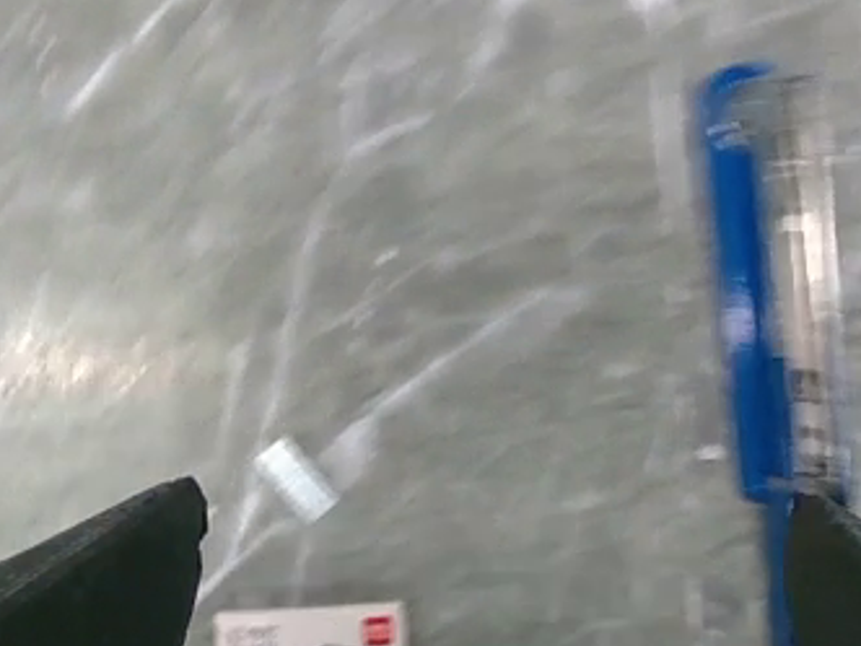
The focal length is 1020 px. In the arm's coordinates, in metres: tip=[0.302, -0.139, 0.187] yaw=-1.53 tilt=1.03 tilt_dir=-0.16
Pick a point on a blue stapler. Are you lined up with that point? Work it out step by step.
Blue stapler: pixel (768, 333)
Spot straight below the gripper: (341, 512)
Error right in the image ≈ 0.138 m
Error up in the image ≈ 0.060 m
Image right, in the arm's axes = (cos(yaw), sin(yaw)) = (cos(-1.53), sin(-1.53)) = (0.041, -0.999)
Image up, in the arm's axes = (-sin(yaw), cos(yaw)) = (0.999, 0.041)
Move = error right × image right + error up × image up = 0.138 × (0.041, -0.999) + 0.060 × (0.999, 0.041) = (0.066, -0.135) m
New position = tip + move = (0.302, -0.139) + (0.066, -0.135) = (0.368, -0.274) m
Distance to move = √(0.066² + (-0.135)²) = 0.150 m
Lined up (within 0.02 m)? 0.150 ≥ 0.02, so no
